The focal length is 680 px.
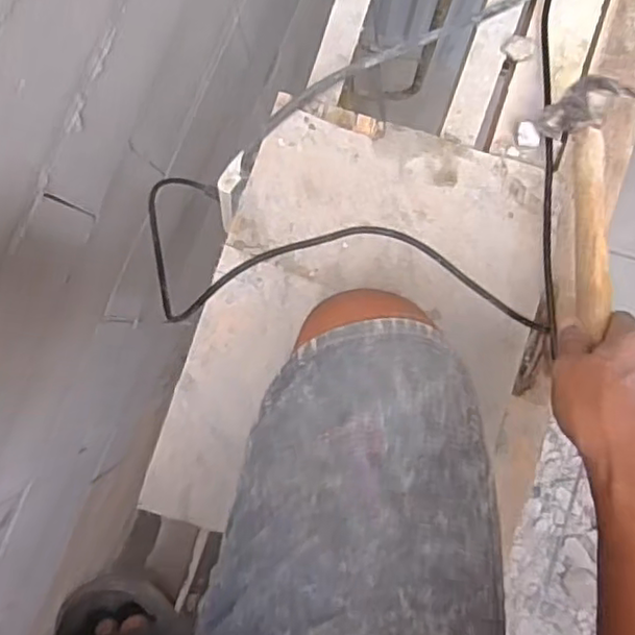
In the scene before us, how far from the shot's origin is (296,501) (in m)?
0.45

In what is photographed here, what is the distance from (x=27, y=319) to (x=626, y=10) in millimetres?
826

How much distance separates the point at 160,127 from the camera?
1.11 meters

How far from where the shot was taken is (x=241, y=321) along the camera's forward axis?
2.201ft

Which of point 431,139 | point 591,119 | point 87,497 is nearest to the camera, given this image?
point 591,119

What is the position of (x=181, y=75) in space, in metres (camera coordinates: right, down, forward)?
(-0.221, -0.400, 1.088)

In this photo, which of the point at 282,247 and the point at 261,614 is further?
the point at 282,247

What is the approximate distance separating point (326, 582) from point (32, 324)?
0.68 meters

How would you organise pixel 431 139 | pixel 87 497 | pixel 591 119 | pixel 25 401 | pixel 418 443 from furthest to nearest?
pixel 87 497, pixel 25 401, pixel 431 139, pixel 591 119, pixel 418 443

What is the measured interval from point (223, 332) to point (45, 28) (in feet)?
1.18

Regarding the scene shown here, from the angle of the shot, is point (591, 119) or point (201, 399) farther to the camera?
point (201, 399)

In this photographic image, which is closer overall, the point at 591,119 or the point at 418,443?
the point at 418,443

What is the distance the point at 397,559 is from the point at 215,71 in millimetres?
1053

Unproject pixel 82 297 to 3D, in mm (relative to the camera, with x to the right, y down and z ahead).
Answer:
(-366, -36, 1081)

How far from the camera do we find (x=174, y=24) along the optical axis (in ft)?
3.20

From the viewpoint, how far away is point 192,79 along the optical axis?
1.15 m

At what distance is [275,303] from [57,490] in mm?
926

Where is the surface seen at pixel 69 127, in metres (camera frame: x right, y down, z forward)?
(-0.300, -0.233, 0.817)

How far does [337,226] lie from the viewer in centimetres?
66.8

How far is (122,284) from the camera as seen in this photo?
1.24 meters

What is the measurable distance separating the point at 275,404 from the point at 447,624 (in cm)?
17.9

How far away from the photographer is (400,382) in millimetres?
455

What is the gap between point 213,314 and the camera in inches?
26.31
